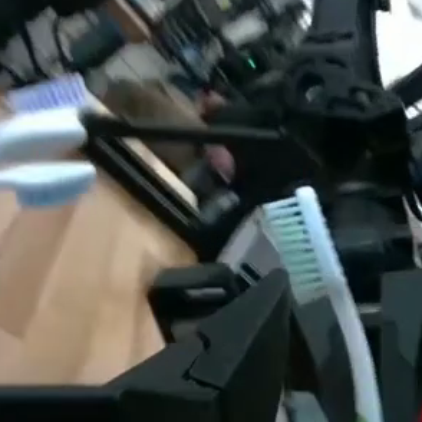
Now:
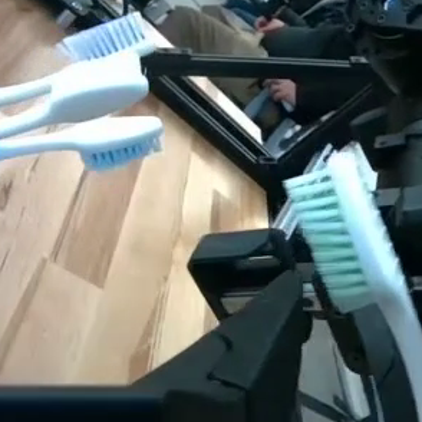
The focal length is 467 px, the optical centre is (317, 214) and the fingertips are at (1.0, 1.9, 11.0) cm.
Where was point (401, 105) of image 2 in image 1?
[324, 173]
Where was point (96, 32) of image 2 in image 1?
[37, 87]
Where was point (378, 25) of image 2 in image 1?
[301, 110]
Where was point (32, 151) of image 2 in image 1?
out of view
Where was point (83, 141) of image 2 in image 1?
[22, 180]
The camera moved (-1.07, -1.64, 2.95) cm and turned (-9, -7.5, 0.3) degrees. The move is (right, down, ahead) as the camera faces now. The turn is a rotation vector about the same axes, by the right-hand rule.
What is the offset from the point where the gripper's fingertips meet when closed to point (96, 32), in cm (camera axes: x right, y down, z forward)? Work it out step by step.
Same point in image 1: (37, 87)
Lens distortion: small, but the point shifts too little to triangulate reliably
Estimated depth ≈ 17.8 cm
Right of the camera = (x - centre x) × depth / focal length = (96 - 317) × 17.8 / 467 = -8.4 cm
Down from the camera = (y - centre y) × depth / focal length = (32 - 214) × 17.8 / 467 = -6.9 cm
From the fingertips = (right, down, depth) - fingertips = (-8.4, -6.9, 17.8) - (1.0, 1.9, 11.0) = (-9.4, -8.8, 6.8) cm
Between the fingers? no
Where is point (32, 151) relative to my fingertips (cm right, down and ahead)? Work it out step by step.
Same point in image 1: out of view, so can't triangulate
Estimated depth ≈ 16.0 cm
Right of the camera = (x - centre x) × depth / focal length = (32 - 317) × 16.0 / 467 = -9.8 cm
Down from the camera = (y - centre y) × depth / focal length = (151 - 214) × 16.0 / 467 = -2.2 cm
From the fingertips = (right, down, depth) - fingertips = (-9.8, -2.2, 16.0) - (1.0, 1.9, 11.0) = (-10.8, -4.1, 5.0) cm
Between the fingers? no
